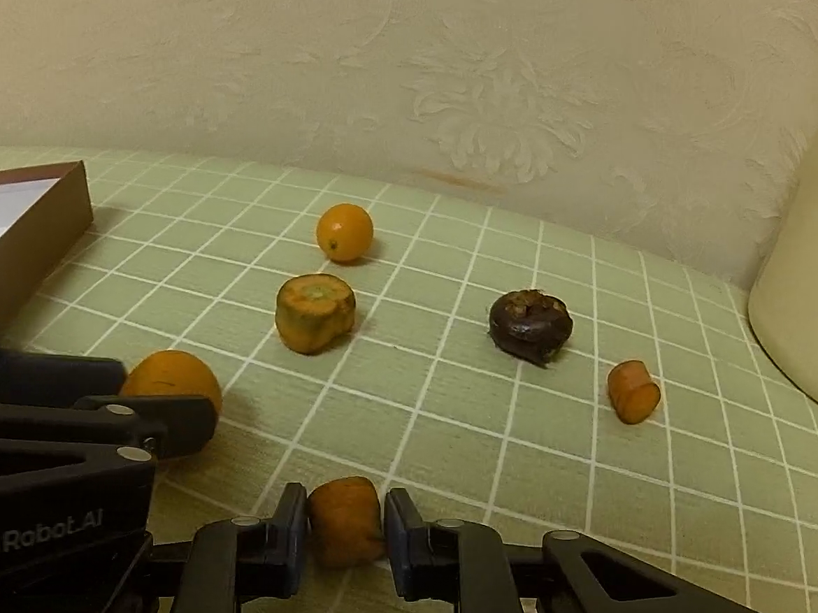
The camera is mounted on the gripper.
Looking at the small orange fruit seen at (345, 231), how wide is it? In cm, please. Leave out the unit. 3.2
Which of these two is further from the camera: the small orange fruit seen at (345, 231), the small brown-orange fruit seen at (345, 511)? small orange fruit
